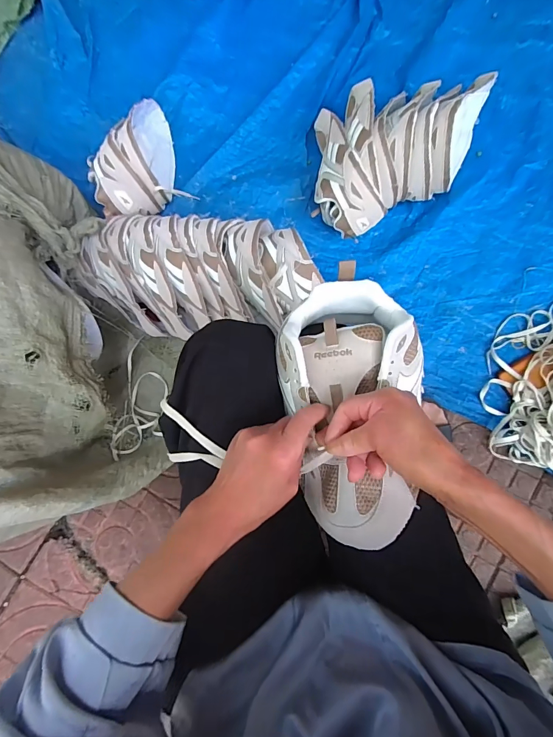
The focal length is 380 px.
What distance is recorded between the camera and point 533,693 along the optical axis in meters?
0.31

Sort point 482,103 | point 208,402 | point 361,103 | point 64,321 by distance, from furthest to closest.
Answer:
1. point 482,103
2. point 361,103
3. point 64,321
4. point 208,402

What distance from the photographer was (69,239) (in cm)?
63.8

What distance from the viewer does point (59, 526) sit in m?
0.76

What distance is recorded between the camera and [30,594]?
2.385 ft

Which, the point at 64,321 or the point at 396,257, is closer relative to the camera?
the point at 64,321

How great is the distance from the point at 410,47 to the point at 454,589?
99.2cm

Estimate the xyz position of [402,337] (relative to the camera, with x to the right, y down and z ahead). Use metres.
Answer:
(0.110, -0.027, 0.334)

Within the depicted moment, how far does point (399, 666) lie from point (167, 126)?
1.02 m

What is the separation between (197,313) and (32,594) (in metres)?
0.62

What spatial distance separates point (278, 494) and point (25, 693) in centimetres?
20.9

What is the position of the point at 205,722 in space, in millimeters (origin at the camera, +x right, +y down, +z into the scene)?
(-61, 305, 329)

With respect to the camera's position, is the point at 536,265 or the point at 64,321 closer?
the point at 64,321

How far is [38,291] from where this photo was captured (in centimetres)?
55.1

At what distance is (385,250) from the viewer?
2.461 feet

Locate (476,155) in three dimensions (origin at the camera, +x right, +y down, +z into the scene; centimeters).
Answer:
(39.4, -42.1, 75.2)

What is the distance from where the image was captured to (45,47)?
3.106ft

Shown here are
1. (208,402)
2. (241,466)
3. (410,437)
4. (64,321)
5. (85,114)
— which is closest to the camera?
(410,437)

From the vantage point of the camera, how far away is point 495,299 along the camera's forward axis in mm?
712

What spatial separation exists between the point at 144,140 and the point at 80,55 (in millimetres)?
340

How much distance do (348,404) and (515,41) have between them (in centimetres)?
92.8

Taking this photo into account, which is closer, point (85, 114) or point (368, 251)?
point (368, 251)

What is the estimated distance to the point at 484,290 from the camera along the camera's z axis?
2.349 feet
